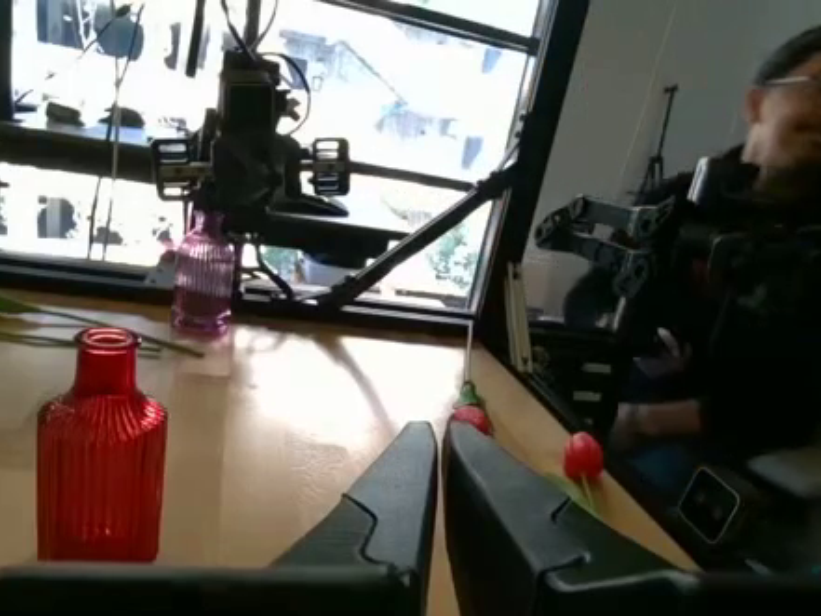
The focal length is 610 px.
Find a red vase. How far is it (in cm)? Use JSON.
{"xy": [103, 447], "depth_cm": 28.2}
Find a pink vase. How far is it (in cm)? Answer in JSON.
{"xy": [205, 280], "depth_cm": 63.3}
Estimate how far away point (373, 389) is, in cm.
59.8
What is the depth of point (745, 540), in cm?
43.4
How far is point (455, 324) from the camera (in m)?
0.819
